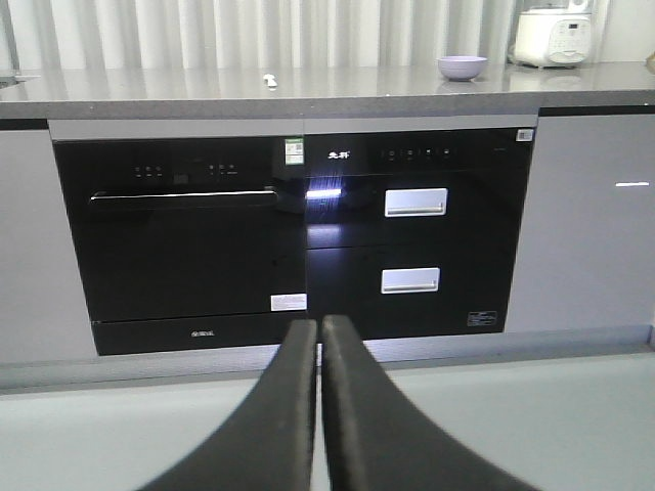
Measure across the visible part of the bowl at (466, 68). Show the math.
Physical size ≈ 11.6 cm
Endpoints: (439, 68), (483, 68)
Size in the image = 483 − 439 = 44 px
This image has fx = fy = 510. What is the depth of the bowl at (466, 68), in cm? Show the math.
Depth = focal length × physical size ÷ size in the image = 510 × 11.6 ÷ 44 = 134.5 cm
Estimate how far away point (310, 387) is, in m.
0.088
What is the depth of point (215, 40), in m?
1.737
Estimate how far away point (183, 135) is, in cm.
120.6
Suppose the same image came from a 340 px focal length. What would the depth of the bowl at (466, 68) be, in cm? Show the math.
Depth = focal length × physical size ÷ size in the image = 340 × 11.6 ÷ 44 = 89.6 cm
